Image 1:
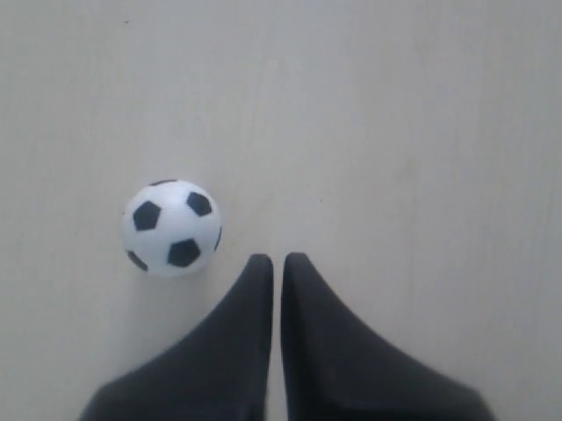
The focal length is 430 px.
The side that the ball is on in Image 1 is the left.
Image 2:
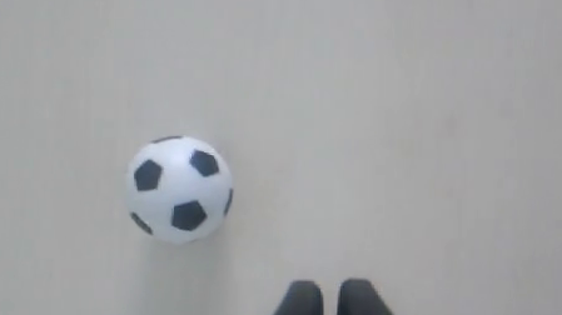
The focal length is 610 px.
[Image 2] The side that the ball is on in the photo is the left.
